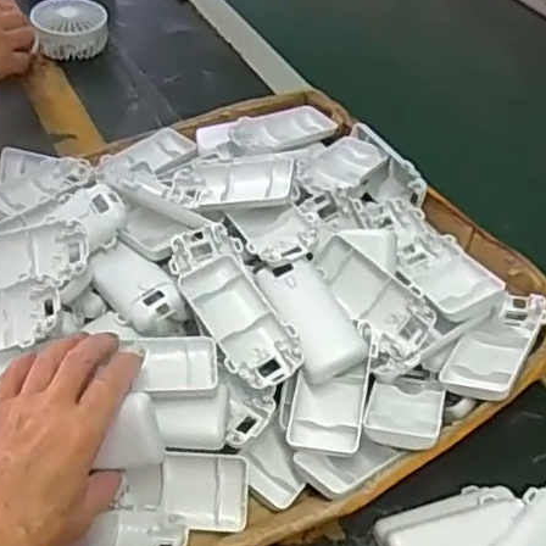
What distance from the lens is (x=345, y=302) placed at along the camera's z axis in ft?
1.733

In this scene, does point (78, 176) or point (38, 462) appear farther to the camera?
point (78, 176)

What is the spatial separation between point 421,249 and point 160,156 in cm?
24.9

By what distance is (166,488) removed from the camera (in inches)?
18.38

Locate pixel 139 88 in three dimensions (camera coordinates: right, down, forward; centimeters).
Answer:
(-15.0, -20.7, 82.9)

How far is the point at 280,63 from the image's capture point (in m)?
0.856

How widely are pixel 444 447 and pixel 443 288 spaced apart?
114 mm

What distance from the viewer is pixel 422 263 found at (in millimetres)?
562

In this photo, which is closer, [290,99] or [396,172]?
[396,172]

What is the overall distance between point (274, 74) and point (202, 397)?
493mm

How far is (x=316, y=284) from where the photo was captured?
0.513 m

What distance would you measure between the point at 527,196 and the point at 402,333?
433 mm

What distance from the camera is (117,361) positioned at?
0.437 m

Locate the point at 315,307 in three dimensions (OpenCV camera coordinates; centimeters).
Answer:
(2.7, 2.3, 49.9)

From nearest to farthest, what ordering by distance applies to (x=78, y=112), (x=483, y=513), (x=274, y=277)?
(x=483, y=513), (x=274, y=277), (x=78, y=112)

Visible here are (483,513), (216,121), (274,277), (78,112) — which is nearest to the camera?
(483,513)

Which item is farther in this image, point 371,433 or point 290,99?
point 290,99

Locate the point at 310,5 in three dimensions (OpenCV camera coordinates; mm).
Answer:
(82, -600, 1682)

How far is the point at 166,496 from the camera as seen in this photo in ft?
1.522

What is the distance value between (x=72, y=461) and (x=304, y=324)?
177 millimetres

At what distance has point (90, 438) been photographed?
39.0 centimetres

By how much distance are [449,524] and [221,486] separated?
0.138 metres

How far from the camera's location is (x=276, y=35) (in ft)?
5.536
